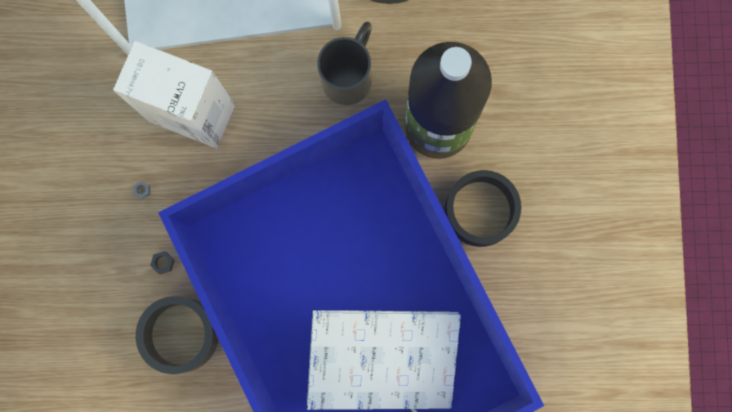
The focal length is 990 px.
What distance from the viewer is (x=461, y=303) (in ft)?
4.112

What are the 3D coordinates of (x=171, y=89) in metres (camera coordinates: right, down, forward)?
(-0.220, -0.132, 1.117)

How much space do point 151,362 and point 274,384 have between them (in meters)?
0.155

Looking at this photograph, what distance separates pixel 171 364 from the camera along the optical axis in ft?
4.077

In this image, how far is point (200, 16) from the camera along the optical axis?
129.7cm

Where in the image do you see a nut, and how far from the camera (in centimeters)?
(155, 262), 126.0 centimeters

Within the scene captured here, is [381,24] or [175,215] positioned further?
[381,24]

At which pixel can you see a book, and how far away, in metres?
(382, 360), 1.198 metres

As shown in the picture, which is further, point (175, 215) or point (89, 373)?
point (89, 373)

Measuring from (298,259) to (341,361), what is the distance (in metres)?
0.152

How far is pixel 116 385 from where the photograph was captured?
1251 mm

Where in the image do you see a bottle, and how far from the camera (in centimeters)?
(446, 98), 102.0 centimeters

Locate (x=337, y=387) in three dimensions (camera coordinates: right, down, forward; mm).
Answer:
(-34, 221, 1195)

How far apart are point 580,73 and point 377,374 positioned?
0.471 m

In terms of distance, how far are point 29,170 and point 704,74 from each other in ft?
4.348

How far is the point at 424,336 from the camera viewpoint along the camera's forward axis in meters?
1.200

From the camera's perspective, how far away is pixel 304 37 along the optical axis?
130.3 centimetres

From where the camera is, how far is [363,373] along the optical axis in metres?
1.197

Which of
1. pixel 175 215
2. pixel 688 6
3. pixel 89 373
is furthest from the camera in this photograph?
pixel 688 6

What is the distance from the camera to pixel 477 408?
48.70 inches
